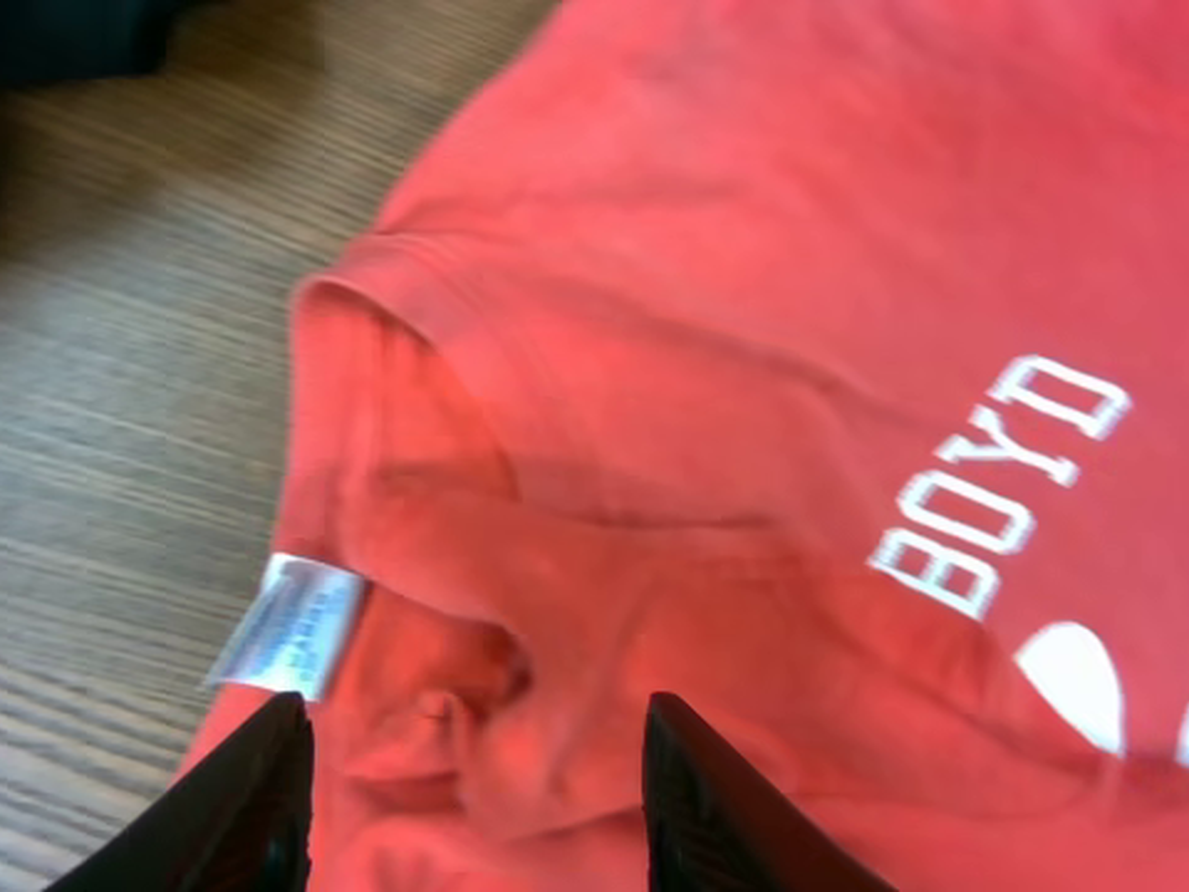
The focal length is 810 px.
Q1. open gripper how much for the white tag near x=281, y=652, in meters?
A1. 0.025 meters

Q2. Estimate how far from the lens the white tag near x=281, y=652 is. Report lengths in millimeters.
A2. 195 millimeters

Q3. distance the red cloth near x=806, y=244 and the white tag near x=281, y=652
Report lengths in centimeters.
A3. 17.8 centimeters

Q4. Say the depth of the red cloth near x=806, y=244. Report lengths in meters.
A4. 0.224 meters

